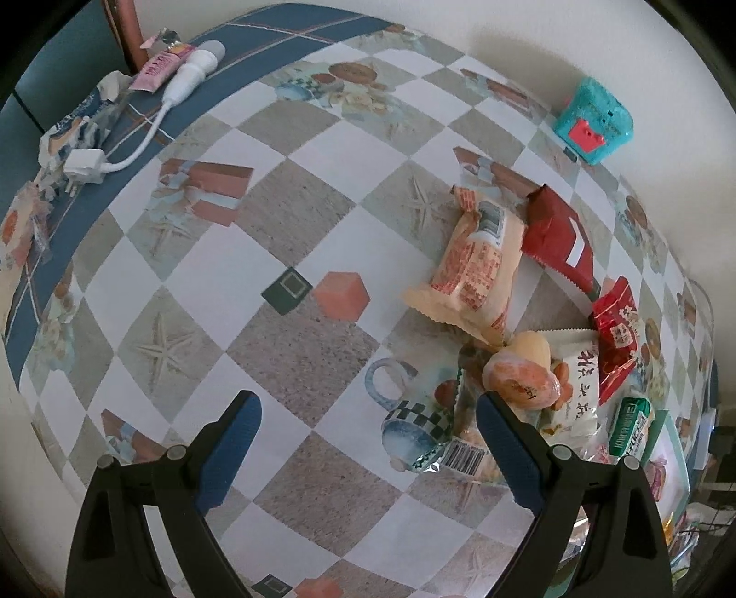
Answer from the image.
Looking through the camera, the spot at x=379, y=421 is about 6.0 in away.
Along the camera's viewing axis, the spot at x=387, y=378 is 6.2 in out.
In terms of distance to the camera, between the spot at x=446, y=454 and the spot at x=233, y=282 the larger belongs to the spot at x=233, y=282.
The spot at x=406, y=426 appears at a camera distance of 6.0 in.
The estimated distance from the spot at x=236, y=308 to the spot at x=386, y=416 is 4.2 in.
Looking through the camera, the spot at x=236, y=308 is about 6.1 in away.
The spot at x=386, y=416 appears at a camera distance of 6.0 in.
